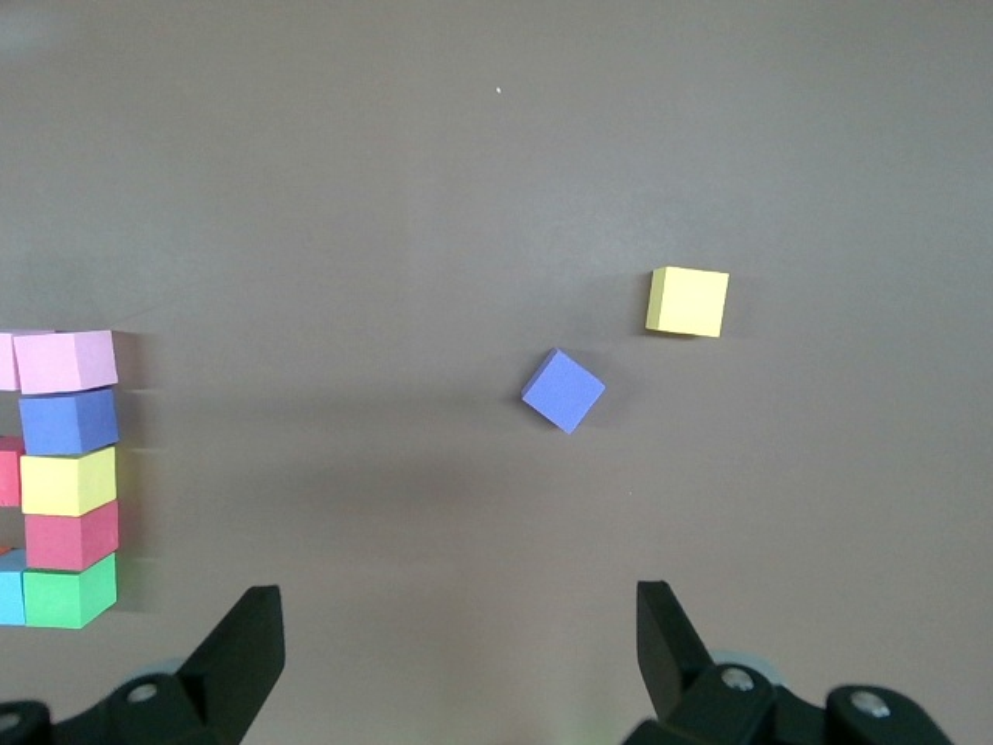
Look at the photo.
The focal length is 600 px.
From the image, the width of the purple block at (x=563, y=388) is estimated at 63 mm.
